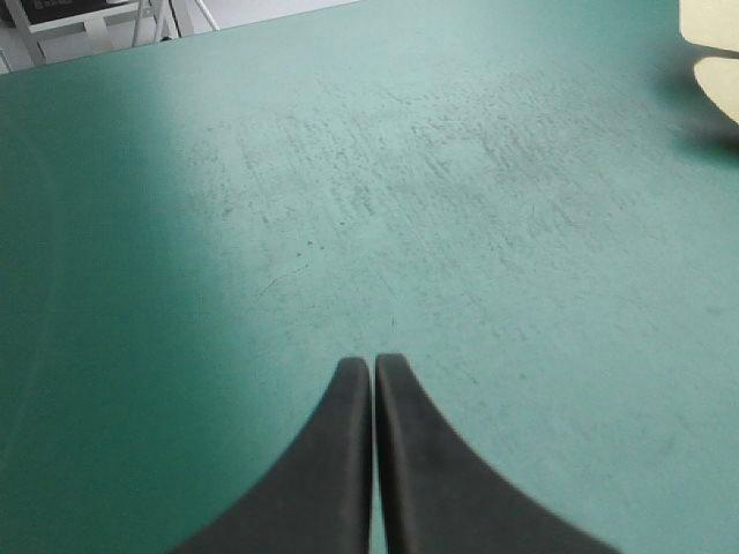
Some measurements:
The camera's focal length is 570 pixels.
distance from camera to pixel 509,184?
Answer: 0.436m
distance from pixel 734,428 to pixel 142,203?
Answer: 0.413m
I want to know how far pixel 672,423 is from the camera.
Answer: 0.284m
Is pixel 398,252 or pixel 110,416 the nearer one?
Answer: pixel 110,416
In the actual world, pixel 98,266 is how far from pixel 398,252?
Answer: 0.209m
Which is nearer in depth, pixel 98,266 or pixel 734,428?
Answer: pixel 734,428
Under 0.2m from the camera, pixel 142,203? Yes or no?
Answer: no
